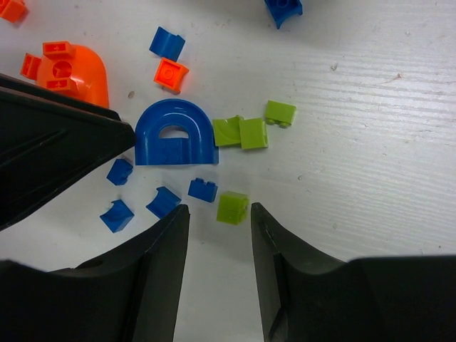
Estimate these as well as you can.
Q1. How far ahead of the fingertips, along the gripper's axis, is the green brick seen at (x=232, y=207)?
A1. 7 millimeters

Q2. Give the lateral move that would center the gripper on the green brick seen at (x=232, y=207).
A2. 7 millimeters right

